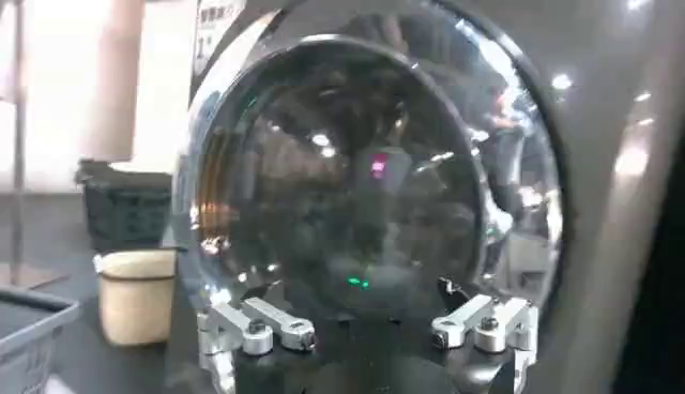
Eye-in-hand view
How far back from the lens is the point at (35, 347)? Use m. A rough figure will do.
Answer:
0.69 meters
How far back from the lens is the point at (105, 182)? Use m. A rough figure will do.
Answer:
1.59 meters
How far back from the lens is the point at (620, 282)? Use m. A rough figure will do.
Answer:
0.35 meters
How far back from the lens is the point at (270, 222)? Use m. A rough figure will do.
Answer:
0.60 meters
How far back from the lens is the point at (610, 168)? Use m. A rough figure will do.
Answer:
0.33 meters
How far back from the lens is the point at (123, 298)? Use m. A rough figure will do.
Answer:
0.99 meters
